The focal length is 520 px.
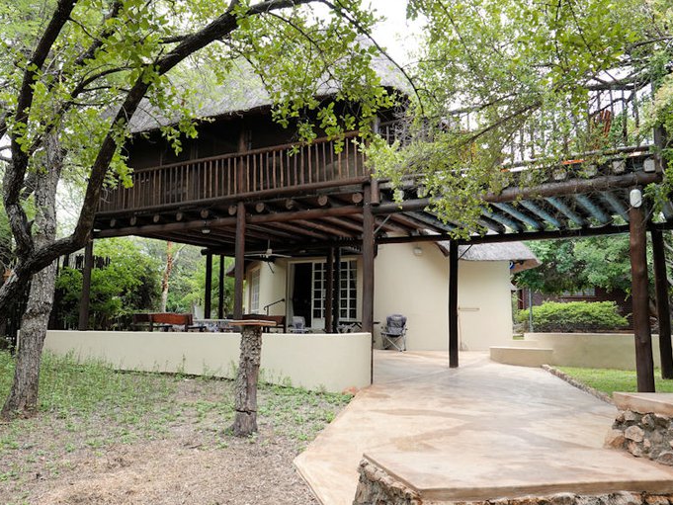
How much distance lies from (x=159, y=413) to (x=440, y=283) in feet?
30.4

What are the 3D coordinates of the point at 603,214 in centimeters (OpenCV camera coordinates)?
(399, -56, 808)

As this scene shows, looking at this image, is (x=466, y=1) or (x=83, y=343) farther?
(x=83, y=343)

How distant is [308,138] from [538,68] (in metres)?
2.79

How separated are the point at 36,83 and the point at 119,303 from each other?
9578 mm

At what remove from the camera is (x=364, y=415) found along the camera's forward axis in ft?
17.6

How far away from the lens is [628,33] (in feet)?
12.8

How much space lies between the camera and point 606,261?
17.1m

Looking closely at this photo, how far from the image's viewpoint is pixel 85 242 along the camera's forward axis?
10.3 feet

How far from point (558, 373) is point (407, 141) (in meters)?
4.97

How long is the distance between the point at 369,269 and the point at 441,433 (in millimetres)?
3224

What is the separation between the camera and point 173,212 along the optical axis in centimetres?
958

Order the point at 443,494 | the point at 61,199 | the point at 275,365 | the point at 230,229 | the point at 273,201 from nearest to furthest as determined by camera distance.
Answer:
1. the point at 443,494
2. the point at 275,365
3. the point at 273,201
4. the point at 230,229
5. the point at 61,199

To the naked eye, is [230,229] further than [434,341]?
No

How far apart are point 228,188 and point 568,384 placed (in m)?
6.13

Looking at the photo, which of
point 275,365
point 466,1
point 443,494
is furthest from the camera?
point 275,365

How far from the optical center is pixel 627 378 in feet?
28.3

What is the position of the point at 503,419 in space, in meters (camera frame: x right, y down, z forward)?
(1.59, 1.59, 5.09)

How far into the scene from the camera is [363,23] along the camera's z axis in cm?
326

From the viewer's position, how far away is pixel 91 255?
10.0m

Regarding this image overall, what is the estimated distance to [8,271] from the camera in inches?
394

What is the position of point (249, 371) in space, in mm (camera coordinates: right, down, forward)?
(-786, 1068, 4685)

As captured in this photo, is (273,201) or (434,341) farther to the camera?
(434,341)
